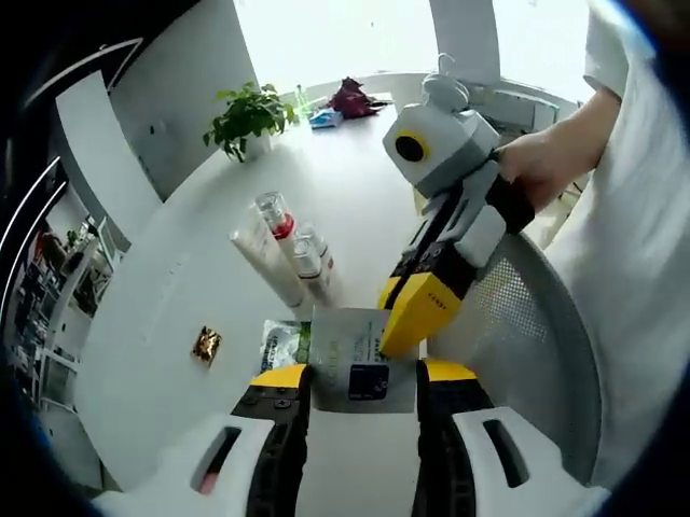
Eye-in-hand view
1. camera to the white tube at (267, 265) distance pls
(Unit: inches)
About 9.7 in
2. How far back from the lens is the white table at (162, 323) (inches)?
About 15.0 in
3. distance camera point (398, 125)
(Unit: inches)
About 5.5 in
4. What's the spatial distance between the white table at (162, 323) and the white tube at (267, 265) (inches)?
About 15.5 in
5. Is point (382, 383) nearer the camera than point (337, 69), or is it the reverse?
Point (382, 383)
